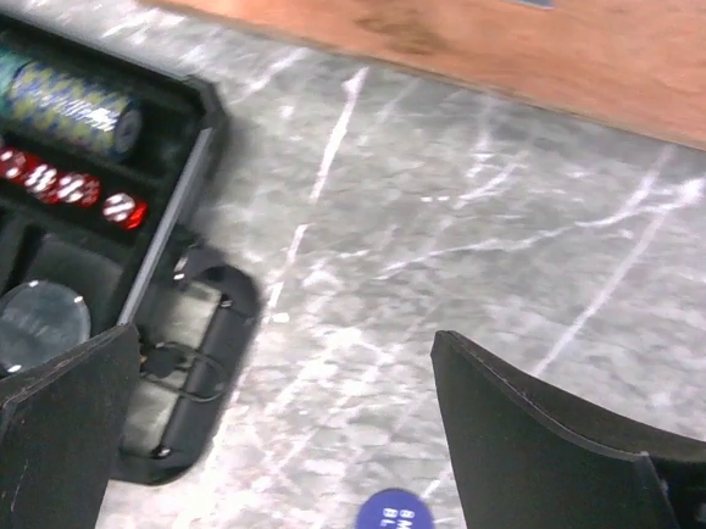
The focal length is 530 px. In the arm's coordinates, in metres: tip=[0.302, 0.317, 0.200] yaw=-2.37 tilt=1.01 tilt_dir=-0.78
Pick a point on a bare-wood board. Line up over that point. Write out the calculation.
Bare-wood board: at (668, 60)
Where the gripper would land: (305, 345)
Error right in the picture ≈ 0.240 m
Error up in the picture ≈ 0.185 m
Picture right, in the arm's axes = (cos(yaw), sin(yaw)) = (cos(-2.37), sin(-2.37)) = (-0.717, -0.697)
Picture up, in the arm's axes = (-sin(yaw), cos(yaw)) = (0.697, -0.717)
Move = error right × picture right + error up × picture up = 0.240 × (-0.717, -0.697) + 0.185 × (0.697, -0.717) = (-0.043, -0.300) m
New position = tip + move = (0.302, 0.317) + (-0.043, -0.300) = (0.259, 0.017) m
Distance to move = √((-0.043)² + (-0.300)²) = 0.303 m
Lined up to begin with (within 0.02 m)? 0.303 ≥ 0.02, so no
